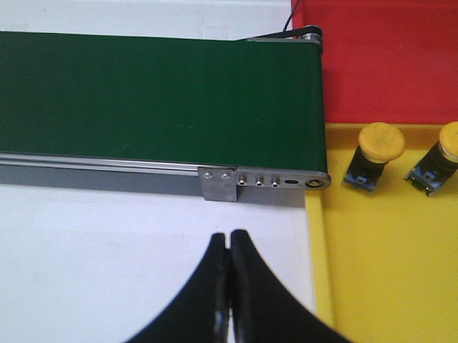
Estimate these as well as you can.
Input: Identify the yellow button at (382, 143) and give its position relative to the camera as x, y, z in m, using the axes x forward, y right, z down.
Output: [0.299, 0.131, -0.017]
